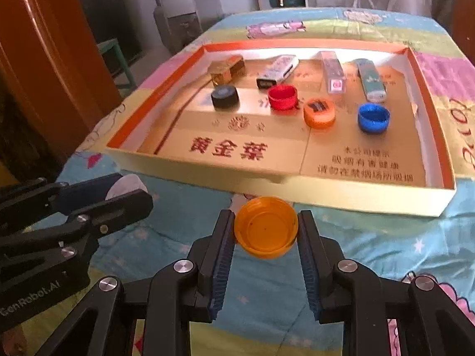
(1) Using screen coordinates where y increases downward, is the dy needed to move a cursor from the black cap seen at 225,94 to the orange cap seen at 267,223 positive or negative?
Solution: positive
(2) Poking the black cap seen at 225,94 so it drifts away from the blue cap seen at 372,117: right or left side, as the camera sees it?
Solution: right
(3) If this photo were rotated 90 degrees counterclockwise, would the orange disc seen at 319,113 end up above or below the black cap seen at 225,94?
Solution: above
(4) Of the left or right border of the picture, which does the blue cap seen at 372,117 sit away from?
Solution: left
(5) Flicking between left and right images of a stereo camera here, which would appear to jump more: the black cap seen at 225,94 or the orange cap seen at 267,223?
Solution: the orange cap
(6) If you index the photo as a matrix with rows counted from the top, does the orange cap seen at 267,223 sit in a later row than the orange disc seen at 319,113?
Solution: yes
